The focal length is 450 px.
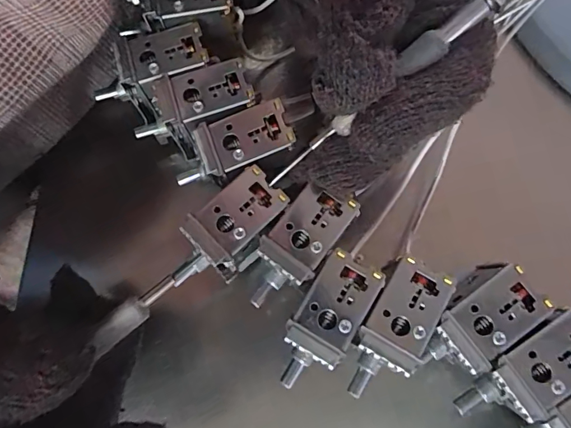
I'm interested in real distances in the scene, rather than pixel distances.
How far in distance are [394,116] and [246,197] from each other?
0.06 metres

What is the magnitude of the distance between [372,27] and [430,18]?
0.091 ft

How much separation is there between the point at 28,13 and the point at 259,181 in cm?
9.5

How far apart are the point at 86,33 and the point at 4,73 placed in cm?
3.3

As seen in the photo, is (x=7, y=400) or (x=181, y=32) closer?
(x=7, y=400)

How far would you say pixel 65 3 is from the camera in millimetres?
150

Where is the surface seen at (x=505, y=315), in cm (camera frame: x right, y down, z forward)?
(7.8, 3.6, 15.9)

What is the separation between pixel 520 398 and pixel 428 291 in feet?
0.15

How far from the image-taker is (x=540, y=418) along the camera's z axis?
15.0 cm

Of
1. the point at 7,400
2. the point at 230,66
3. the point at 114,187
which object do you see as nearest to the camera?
the point at 7,400

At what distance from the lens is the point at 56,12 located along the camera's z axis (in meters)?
0.15

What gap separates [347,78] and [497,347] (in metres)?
0.10

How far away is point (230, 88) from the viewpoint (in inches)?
7.28

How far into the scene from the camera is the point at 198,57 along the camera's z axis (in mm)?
188

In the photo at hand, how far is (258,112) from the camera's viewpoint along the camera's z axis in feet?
0.59

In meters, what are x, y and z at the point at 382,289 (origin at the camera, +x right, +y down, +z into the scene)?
(0.035, 0.027, 0.162)

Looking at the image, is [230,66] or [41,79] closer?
[41,79]

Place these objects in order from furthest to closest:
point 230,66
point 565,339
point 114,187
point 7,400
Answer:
point 114,187, point 230,66, point 565,339, point 7,400

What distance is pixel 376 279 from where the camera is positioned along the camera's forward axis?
16.2 cm

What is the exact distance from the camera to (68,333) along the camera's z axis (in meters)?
0.14

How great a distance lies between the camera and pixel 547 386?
154 millimetres

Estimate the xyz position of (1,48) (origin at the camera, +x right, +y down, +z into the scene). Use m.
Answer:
(-0.096, -0.056, 0.152)
